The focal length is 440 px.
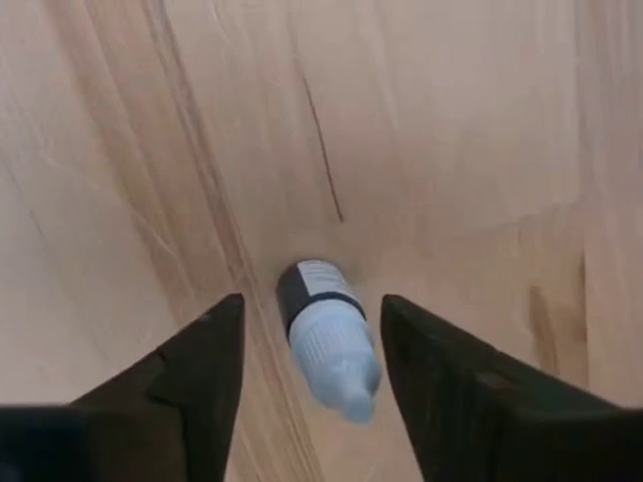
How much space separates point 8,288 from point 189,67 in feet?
0.237

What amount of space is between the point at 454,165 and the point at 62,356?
117mm

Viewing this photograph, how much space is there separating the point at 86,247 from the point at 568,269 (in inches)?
5.34

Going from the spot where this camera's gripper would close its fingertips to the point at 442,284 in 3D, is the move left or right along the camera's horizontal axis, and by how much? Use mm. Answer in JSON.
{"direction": "right", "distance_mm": 34}

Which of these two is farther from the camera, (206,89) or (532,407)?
(206,89)

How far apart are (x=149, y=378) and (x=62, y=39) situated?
77 mm

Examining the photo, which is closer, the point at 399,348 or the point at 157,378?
the point at 157,378

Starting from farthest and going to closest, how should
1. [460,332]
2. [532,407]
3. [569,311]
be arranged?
1. [569,311]
2. [460,332]
3. [532,407]

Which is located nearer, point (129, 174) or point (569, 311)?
point (129, 174)

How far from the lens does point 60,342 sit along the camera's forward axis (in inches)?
4.36

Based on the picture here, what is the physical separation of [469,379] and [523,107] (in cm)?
7.7

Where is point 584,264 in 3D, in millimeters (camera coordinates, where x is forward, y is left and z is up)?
(136, -78, -7)

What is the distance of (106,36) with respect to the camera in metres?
0.091

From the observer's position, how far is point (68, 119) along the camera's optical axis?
9.5cm

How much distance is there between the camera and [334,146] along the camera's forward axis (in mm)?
109

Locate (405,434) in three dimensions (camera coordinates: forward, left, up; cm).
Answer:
(14.3, -2.7, -6.2)

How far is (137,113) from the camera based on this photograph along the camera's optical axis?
97 millimetres

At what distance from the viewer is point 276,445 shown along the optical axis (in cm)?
13.4

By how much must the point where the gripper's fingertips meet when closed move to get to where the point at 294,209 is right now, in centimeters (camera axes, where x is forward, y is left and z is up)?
(0.3, 0.8, 2.7)

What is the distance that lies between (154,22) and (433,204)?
81 mm

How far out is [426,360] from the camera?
0.282ft

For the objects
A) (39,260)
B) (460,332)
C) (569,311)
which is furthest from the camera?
(569,311)

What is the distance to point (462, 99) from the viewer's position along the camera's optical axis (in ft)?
0.366

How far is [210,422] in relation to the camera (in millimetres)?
72

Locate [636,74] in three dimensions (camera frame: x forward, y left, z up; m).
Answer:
(0.119, -0.081, 0.043)

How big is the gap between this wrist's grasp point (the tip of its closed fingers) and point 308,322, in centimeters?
1.3

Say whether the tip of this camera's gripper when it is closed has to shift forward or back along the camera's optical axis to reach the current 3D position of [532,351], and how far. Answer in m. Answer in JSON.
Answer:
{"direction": "forward", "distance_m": 0.033}
